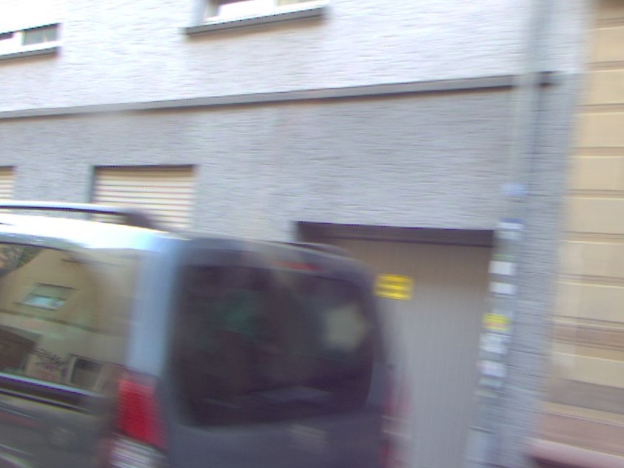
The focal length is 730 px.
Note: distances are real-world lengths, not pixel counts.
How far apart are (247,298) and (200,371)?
35 centimetres

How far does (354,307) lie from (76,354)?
4.11ft

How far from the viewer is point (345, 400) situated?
10.1 ft

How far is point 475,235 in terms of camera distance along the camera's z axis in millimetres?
5969

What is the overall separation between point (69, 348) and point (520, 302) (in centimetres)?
355

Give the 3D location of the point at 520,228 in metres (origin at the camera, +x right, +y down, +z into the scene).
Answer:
(1.57, -0.05, 5.41)

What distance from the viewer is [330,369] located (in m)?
3.01

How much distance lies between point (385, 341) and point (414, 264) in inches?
119

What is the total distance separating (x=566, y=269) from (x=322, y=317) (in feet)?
9.07

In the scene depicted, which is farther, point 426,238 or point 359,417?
point 426,238

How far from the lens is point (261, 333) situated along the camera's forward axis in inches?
111

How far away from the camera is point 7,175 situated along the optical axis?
10.4 meters

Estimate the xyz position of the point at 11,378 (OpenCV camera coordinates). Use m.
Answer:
(-1.05, 0.50, 2.75)

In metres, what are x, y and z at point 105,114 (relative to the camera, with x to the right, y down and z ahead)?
(-2.28, -1.27, 9.06)

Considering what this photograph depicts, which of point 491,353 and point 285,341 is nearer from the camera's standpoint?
point 285,341

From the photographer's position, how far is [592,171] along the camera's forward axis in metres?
5.14

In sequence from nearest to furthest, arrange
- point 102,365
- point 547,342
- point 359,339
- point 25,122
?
1. point 102,365
2. point 359,339
3. point 547,342
4. point 25,122

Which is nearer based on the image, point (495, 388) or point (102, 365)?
point (102, 365)

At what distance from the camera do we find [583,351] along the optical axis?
4952mm

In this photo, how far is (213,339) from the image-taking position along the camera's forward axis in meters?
2.59

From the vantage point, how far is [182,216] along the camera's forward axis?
8064 millimetres

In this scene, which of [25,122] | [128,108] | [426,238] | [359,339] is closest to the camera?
[359,339]

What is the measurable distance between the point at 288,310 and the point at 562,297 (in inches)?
115
